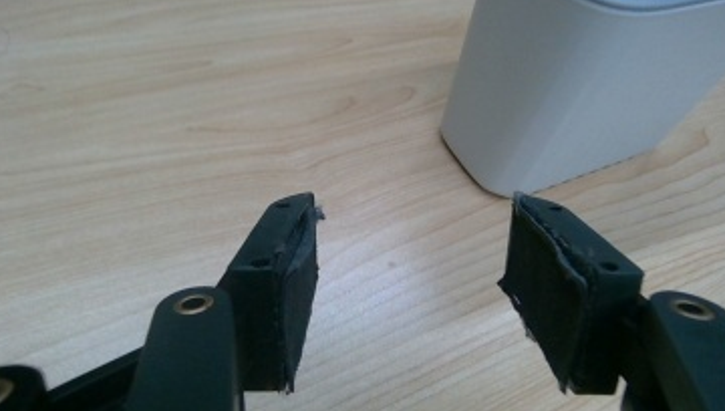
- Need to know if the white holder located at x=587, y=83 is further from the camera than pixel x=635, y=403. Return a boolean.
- true
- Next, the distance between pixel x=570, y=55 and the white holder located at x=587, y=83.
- About 16 mm apart.
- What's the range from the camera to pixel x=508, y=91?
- Its depth is about 194 mm.
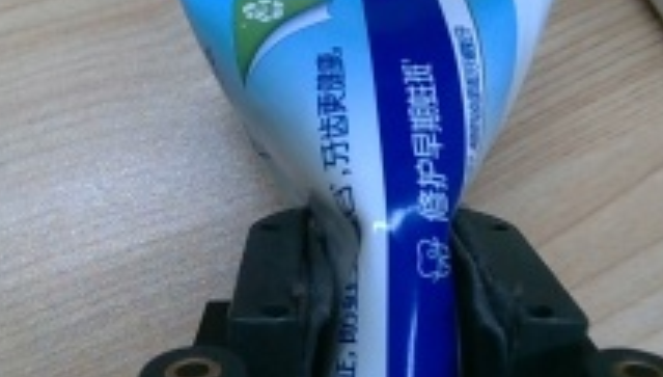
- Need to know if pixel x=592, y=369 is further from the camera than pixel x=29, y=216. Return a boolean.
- false
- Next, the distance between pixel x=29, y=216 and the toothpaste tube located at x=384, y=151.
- About 77 mm apart.
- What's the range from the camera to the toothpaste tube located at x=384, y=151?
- Its depth is about 82 mm.
